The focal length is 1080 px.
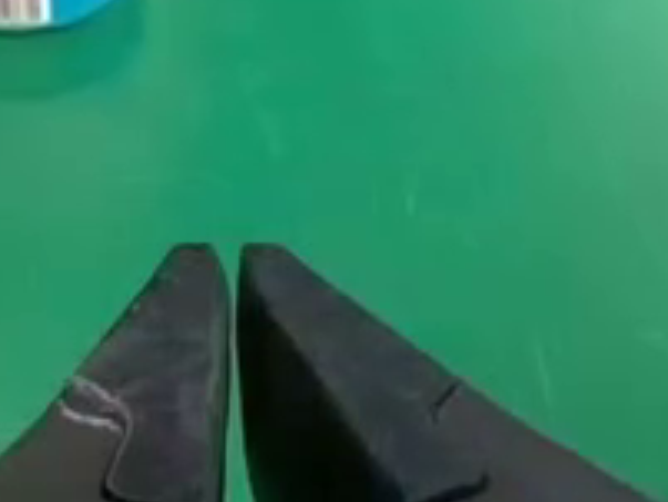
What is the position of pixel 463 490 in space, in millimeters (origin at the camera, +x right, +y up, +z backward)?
(7, -13, -65)

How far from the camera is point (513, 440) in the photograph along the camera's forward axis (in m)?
0.072

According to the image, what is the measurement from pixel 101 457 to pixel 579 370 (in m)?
0.253

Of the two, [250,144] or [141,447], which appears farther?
[250,144]

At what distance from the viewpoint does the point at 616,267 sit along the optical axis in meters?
0.327

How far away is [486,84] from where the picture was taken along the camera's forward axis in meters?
0.363

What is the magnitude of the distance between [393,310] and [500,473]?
239 mm

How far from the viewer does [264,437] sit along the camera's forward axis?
9.4 cm

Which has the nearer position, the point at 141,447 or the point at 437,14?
the point at 141,447

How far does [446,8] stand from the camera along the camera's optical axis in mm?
380

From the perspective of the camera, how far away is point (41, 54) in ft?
1.117

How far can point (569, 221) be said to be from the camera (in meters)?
0.334

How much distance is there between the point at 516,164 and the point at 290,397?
0.268 meters

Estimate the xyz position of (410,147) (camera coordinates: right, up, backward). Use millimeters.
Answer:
(22, 32, -341)

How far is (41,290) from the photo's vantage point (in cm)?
29.2

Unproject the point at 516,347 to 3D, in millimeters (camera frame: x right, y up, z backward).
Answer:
(47, -25, -307)

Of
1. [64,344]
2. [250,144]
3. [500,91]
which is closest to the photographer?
[64,344]

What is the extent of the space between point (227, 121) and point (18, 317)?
0.093 m

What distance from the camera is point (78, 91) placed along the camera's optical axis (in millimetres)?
335

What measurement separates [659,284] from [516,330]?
0.047 metres

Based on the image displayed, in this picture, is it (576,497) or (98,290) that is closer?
(576,497)

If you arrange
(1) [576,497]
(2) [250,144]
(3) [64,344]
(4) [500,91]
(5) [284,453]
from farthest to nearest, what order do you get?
1. (4) [500,91]
2. (2) [250,144]
3. (3) [64,344]
4. (5) [284,453]
5. (1) [576,497]
